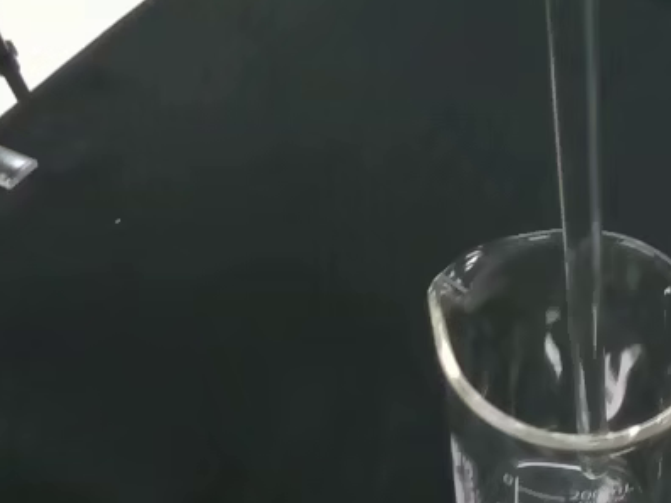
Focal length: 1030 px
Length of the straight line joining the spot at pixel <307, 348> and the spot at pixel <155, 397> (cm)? 5.7 cm
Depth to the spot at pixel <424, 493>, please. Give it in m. 0.335 m
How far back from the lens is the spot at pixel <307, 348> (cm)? 38.5 cm
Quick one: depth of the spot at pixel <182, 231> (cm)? 43.9 cm
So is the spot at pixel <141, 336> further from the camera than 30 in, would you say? Nope
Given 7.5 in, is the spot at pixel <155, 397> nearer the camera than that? Nope
